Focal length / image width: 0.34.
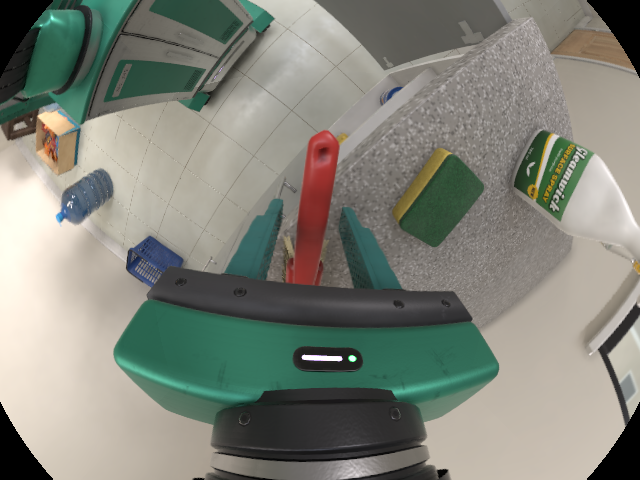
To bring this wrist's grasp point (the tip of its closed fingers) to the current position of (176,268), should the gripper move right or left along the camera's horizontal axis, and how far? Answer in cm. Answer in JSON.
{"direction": "left", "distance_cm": 5.0}

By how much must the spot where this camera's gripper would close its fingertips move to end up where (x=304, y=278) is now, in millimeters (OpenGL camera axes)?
(-6, -60, 12)

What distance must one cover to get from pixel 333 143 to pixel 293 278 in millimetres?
129

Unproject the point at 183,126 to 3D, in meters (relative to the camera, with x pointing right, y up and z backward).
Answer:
(-0.719, 0.598, -0.871)

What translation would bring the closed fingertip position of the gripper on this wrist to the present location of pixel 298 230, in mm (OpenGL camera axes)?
(-8, -18, 44)

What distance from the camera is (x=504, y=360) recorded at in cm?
34.3

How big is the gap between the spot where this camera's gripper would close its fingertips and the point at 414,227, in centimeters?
10.7

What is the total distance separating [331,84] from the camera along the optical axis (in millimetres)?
813

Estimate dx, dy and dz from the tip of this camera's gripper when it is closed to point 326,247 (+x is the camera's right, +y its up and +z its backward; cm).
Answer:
(1.6, -3.4, -5.5)

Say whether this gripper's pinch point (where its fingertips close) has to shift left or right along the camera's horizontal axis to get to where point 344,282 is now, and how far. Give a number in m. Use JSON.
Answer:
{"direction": "right", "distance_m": 0.043}

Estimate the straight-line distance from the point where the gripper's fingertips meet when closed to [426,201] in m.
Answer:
0.11

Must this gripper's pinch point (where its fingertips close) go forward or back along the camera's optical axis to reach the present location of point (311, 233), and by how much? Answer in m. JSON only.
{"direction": "back", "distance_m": 0.046}

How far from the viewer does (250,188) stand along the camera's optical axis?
1.11 meters

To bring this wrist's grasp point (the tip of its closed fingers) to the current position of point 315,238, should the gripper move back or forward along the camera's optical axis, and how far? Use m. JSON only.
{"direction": "back", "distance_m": 0.041}

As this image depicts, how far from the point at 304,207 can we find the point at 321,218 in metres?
0.01

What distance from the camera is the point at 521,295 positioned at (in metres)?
0.38

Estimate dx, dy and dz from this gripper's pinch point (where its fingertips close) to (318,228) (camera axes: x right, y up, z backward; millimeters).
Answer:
(7, -16, 49)

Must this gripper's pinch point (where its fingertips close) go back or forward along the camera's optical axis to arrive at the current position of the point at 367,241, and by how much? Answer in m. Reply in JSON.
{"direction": "back", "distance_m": 0.063}

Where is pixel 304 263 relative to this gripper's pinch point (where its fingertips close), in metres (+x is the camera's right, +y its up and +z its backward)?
(-0.005, -0.045, 0.025)

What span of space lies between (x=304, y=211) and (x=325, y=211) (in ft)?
0.05
